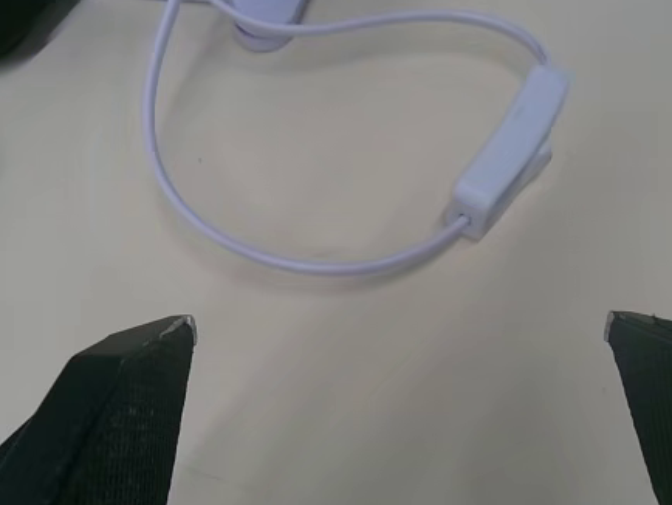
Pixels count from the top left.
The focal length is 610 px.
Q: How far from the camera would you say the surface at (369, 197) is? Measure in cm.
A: 21 cm
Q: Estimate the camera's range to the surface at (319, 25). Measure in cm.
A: 24 cm
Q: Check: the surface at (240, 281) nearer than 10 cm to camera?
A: No
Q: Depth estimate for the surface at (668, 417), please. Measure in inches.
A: 3 in
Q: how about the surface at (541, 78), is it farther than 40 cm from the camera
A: No
